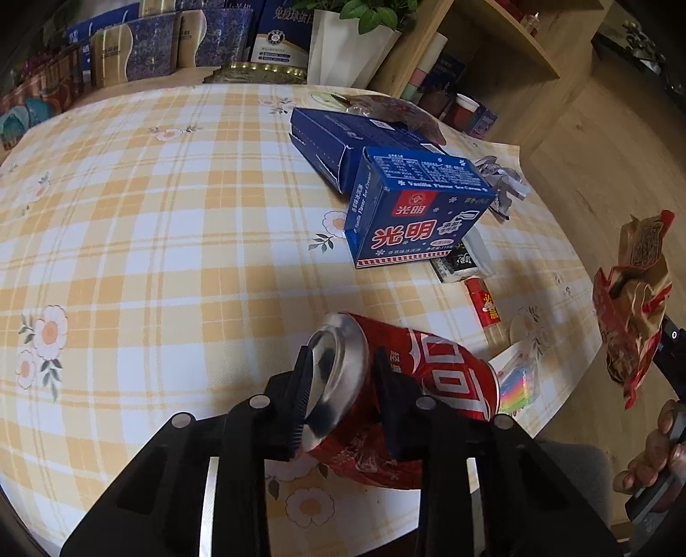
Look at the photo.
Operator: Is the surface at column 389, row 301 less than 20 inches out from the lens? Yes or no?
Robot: yes
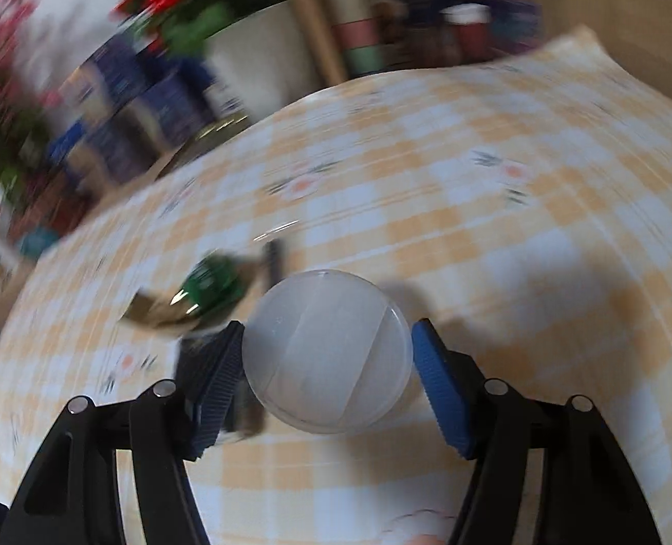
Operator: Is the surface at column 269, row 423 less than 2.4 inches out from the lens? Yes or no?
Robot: no
